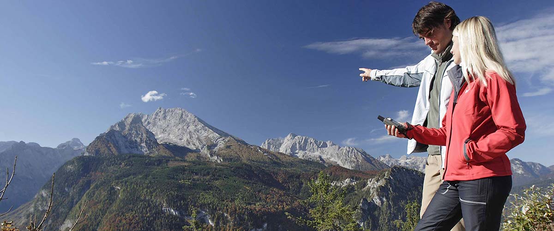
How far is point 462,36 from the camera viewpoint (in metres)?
2.62

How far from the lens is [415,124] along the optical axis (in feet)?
12.2

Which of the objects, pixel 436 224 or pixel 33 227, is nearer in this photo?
pixel 436 224

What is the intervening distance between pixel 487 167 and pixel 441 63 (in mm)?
1590

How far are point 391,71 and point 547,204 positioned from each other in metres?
3.31

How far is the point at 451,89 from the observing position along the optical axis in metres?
3.01

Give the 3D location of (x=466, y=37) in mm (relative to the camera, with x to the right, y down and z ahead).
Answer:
(1738, -716, 2576)

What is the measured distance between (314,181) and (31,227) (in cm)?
2183

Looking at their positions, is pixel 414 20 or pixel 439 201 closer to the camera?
pixel 439 201

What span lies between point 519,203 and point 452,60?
3.67 meters

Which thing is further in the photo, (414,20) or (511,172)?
(414,20)

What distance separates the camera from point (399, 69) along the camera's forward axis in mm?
4172

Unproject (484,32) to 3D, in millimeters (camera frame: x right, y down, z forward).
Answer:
(1850, -740, 2516)

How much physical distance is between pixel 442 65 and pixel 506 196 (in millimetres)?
1610

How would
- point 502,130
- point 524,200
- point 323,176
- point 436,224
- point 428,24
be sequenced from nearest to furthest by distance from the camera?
1. point 502,130
2. point 436,224
3. point 428,24
4. point 524,200
5. point 323,176

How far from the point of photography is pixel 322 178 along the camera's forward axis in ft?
78.0

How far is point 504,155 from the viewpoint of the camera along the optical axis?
96.0 inches

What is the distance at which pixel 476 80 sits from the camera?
8.08 feet

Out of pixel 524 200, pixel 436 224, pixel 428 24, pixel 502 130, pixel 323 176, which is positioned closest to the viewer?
pixel 502 130

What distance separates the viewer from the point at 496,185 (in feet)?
7.61

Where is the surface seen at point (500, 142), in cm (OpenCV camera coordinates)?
(172, 21, 217)

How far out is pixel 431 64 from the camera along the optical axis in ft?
11.9

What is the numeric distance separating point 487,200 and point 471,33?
1464mm
